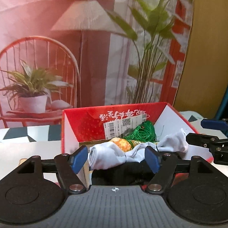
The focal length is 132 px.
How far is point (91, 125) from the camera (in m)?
0.371
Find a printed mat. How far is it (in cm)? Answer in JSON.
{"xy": [11, 156], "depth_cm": 29.8}
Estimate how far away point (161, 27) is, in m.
0.475
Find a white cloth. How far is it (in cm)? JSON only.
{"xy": [118, 154], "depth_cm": 23.1}
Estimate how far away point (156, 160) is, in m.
0.099
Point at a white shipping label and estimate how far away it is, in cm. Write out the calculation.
Location: (123, 125)
Opposite edges: (104, 131), (140, 123)
Size in pixels = √((140 - 104)² + (131 - 123)²) = 37 px
Real size ≈ 11.6 cm
Depth = focal length · real size / size in pixels = 132 · 11.6 / 37 = 41.4 cm
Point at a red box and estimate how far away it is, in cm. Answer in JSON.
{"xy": [82, 121], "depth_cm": 35.4}
